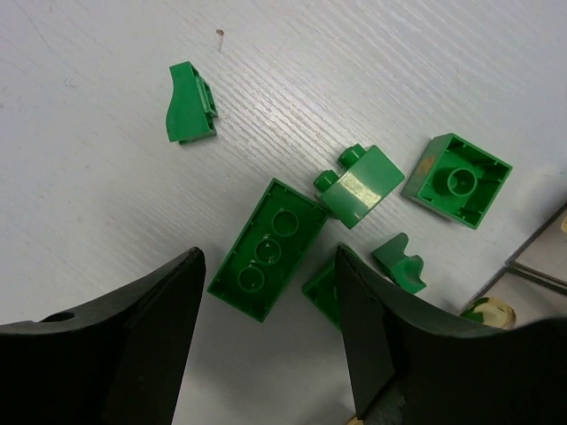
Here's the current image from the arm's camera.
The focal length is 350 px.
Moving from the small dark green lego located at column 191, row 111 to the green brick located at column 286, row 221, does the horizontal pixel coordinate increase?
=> yes
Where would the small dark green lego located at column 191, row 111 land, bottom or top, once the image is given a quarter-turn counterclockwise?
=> bottom
